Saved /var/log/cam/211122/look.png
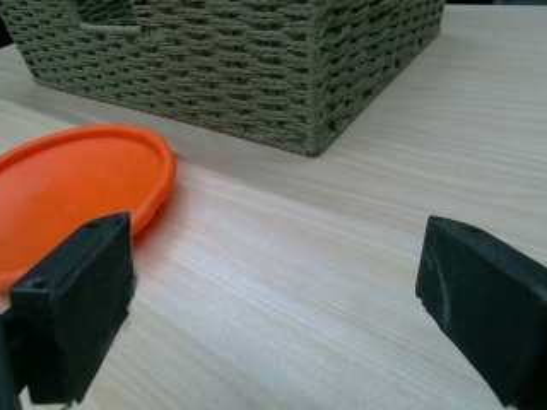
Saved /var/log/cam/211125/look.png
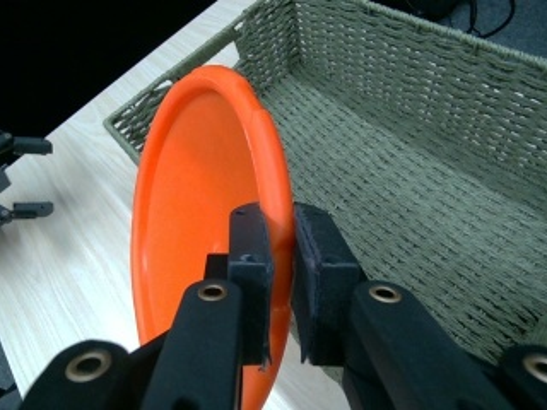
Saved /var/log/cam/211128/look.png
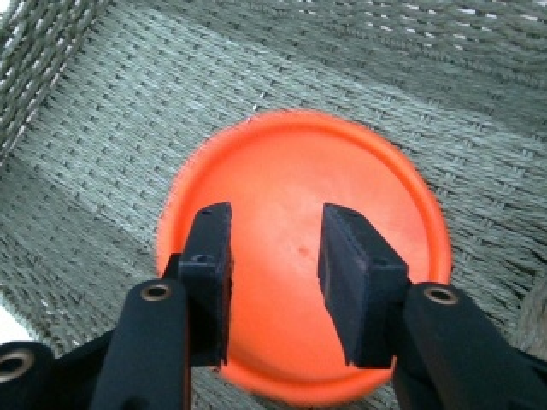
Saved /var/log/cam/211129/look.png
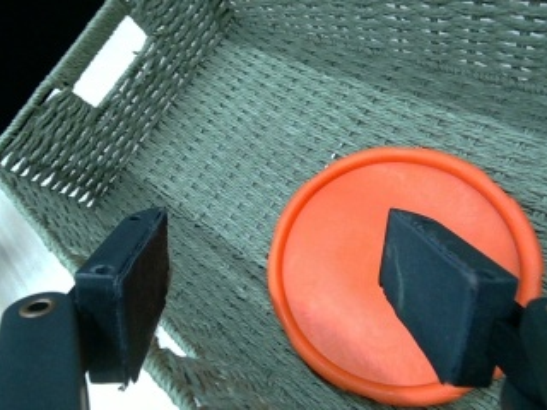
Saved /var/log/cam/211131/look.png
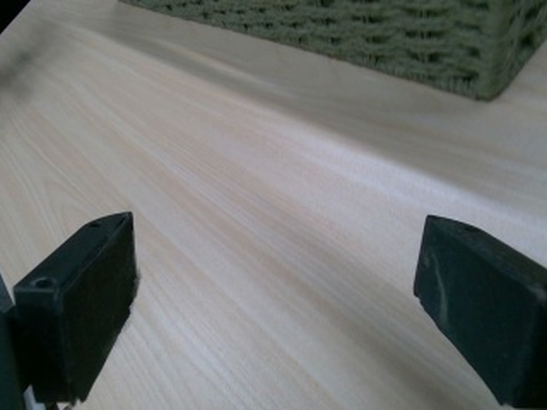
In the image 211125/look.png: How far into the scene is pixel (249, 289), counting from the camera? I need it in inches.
3.0
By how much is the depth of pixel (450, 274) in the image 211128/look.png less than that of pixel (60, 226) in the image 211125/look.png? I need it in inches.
10.5
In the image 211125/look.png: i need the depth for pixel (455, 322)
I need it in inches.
12.5
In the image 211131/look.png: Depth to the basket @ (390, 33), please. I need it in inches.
6.9
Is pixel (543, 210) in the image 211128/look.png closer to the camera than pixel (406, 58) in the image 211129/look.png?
Yes.
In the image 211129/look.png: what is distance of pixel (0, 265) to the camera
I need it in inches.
15.7
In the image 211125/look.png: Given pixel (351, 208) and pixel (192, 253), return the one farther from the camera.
pixel (351, 208)
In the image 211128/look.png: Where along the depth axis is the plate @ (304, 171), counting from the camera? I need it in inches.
8.4
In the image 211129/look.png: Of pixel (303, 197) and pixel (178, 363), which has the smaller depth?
pixel (178, 363)
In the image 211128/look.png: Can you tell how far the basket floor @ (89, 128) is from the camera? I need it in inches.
11.4
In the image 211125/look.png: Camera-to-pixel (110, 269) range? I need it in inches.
16.2
